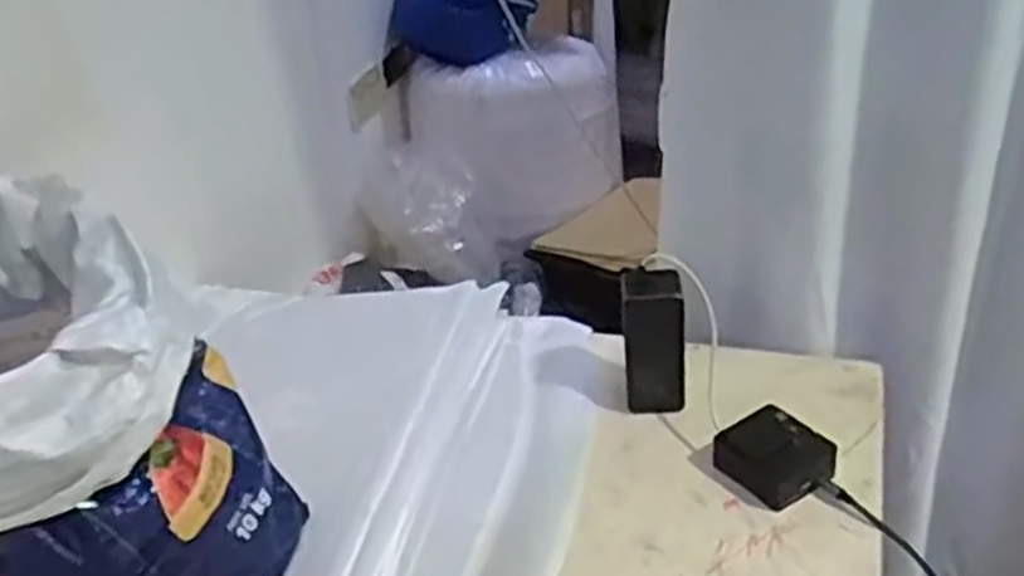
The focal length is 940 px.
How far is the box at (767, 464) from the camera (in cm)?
79.0
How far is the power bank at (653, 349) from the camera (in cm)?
86.2
